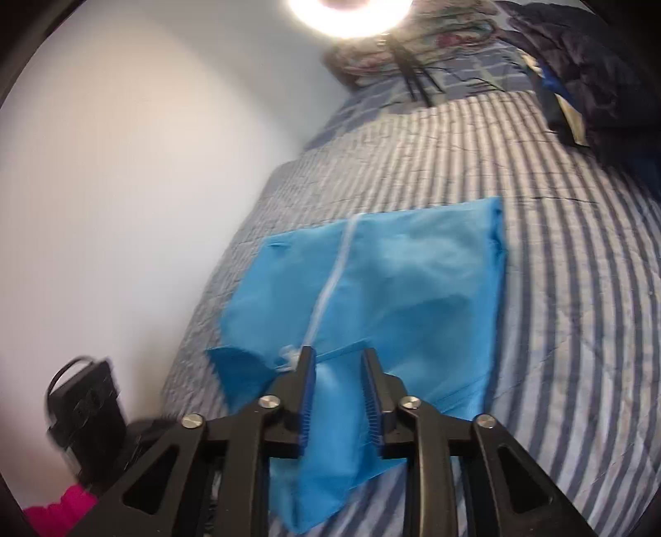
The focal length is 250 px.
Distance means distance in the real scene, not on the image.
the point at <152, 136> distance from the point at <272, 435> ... 0.639 m.
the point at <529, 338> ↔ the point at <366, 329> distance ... 0.115 m.
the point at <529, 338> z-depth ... 0.133 m.
